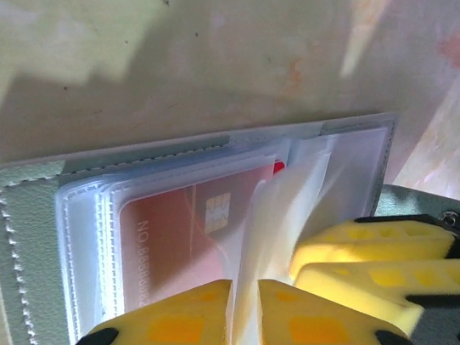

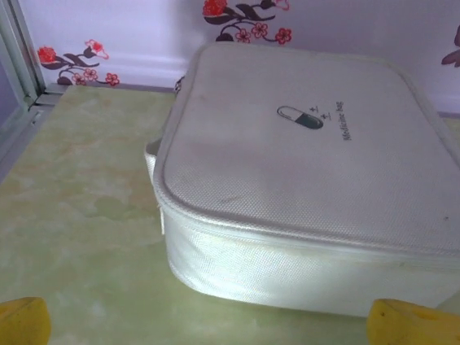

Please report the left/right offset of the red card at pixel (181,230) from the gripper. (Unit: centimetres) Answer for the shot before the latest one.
left: 1.6

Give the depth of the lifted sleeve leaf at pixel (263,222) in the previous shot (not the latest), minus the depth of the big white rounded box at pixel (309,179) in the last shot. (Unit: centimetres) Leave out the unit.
-9.9

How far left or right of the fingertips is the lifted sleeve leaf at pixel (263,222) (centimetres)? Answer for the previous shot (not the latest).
right: 0.6

